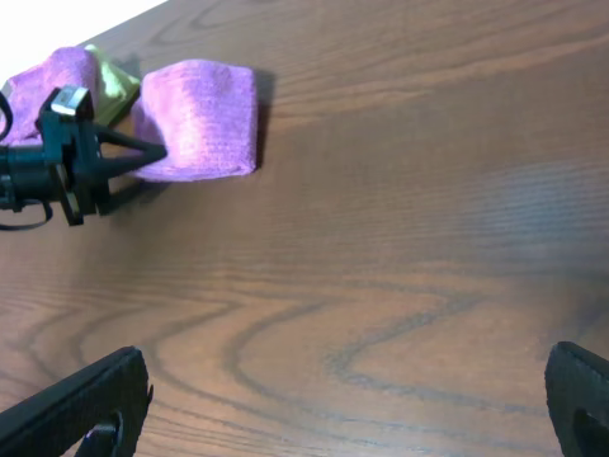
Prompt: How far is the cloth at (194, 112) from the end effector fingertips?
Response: 352 millimeters

